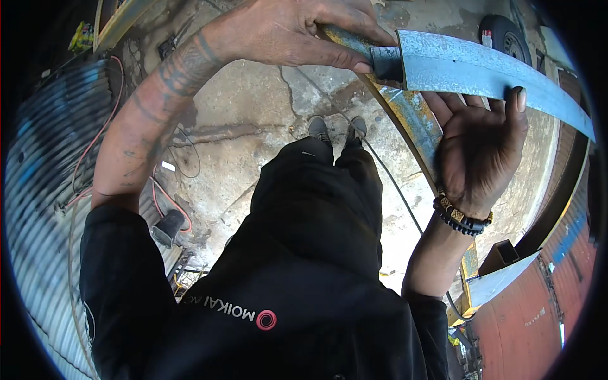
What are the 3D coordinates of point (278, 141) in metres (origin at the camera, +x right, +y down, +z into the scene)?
(-0.157, -0.338, 1.140)

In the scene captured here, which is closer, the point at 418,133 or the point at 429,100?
the point at 429,100

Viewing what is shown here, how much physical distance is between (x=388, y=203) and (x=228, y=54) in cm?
141.7

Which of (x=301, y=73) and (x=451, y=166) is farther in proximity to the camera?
(x=301, y=73)

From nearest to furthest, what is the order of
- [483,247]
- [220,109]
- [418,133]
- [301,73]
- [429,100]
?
1. [429,100]
2. [418,133]
3. [301,73]
4. [220,109]
5. [483,247]

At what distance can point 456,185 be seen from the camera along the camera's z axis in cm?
14.8

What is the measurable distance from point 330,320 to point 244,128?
1.162 m

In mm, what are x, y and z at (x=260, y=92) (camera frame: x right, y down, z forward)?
(-252, -596, 974)

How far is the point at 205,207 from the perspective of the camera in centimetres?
149.6

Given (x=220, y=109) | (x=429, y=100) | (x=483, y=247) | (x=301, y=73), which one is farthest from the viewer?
(x=483, y=247)

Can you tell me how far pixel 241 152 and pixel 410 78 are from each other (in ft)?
4.093

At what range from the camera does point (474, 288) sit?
301mm

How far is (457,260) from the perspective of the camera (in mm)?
188

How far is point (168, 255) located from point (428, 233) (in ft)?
7.060

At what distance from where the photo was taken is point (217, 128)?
1.126 meters

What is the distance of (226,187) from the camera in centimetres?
137.4

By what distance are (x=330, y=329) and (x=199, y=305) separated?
122mm

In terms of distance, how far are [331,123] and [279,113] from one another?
12.22 inches

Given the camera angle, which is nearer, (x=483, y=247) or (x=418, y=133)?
(x=418, y=133)

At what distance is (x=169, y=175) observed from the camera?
1349 mm

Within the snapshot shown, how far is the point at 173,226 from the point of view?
1.395 metres

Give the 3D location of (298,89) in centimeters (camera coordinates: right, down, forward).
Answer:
(-3.3, -58.5, 93.6)

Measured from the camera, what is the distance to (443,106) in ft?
0.460
